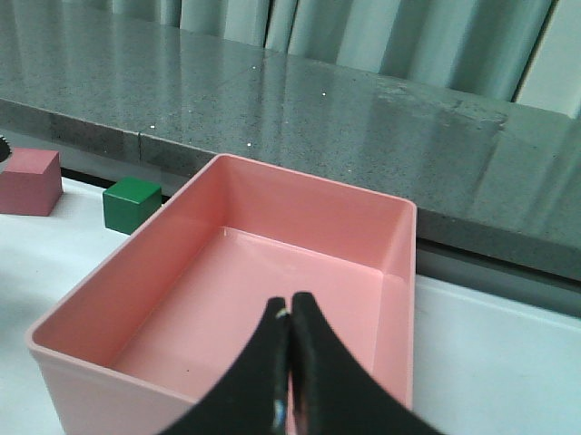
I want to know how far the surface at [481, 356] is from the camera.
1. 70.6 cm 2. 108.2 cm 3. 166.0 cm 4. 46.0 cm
4
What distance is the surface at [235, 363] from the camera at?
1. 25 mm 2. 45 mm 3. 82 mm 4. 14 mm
3
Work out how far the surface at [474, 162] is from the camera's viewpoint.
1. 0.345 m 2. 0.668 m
2
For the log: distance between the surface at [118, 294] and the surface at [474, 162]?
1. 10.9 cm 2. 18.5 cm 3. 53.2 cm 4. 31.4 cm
3
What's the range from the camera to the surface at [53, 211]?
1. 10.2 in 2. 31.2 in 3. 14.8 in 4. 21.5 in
4
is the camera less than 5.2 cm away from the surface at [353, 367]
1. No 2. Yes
1
